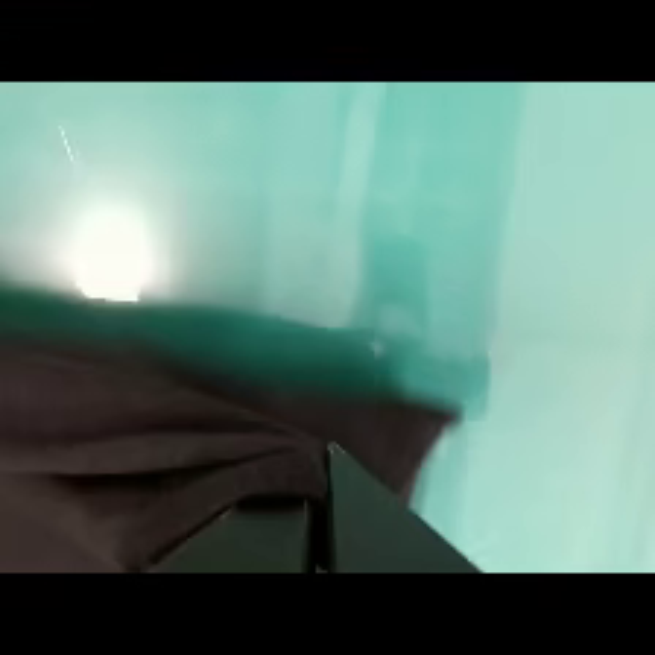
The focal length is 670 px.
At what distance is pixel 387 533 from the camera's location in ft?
0.371

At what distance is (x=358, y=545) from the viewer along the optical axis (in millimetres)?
112

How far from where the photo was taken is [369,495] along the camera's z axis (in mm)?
130

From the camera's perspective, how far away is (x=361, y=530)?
11.5 centimetres
